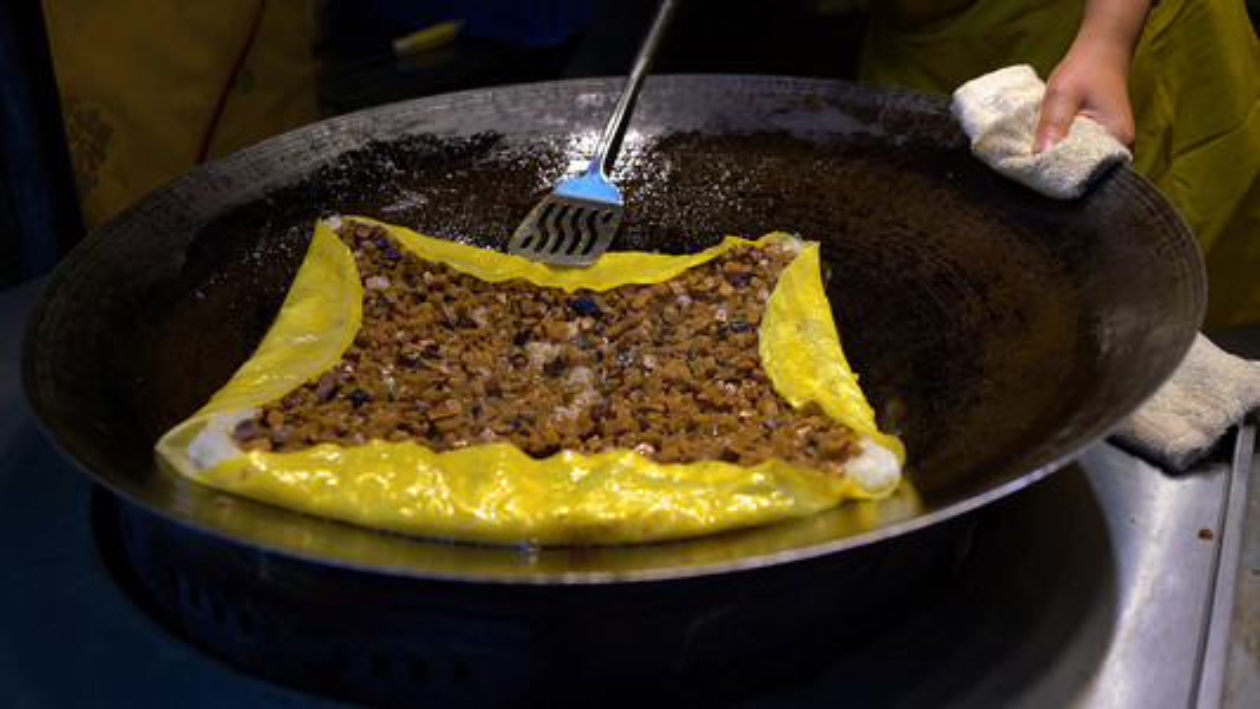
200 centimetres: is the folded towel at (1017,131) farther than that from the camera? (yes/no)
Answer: no
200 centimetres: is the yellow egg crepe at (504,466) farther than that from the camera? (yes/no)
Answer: no
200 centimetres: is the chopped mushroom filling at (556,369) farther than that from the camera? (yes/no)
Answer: no
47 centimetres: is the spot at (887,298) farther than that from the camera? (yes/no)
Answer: yes
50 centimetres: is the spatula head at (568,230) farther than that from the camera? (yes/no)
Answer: yes
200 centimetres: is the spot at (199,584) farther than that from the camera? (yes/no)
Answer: no
